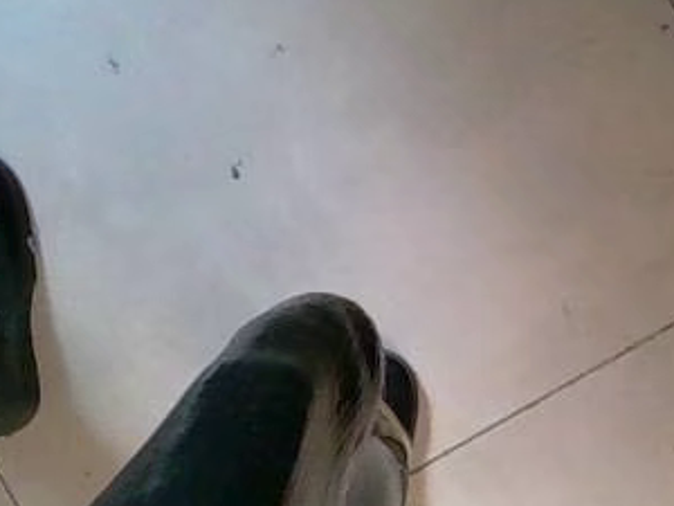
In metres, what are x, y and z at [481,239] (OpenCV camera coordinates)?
(0.103, -0.009, 0.635)

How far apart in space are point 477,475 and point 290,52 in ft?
1.073

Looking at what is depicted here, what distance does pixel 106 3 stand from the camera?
0.652 meters

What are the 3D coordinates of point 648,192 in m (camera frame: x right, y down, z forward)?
(0.221, -0.043, 0.620)

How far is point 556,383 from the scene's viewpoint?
63.6 cm

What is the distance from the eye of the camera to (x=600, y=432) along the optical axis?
637 mm

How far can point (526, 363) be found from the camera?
0.638 metres

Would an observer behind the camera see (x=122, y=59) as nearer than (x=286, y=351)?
No

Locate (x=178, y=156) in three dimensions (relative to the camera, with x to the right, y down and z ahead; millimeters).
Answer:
(-108, -67, 655)

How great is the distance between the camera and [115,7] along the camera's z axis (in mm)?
652

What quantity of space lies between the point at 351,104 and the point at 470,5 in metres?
0.108

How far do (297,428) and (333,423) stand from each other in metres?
0.013

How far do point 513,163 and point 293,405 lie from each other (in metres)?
0.574

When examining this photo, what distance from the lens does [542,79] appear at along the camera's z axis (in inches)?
24.49

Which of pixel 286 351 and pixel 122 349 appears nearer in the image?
pixel 286 351

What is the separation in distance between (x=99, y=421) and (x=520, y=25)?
406 millimetres

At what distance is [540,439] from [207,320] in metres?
0.251

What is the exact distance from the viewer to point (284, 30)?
0.640m

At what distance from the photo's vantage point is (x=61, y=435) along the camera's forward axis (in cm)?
67.6

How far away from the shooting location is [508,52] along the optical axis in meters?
0.623
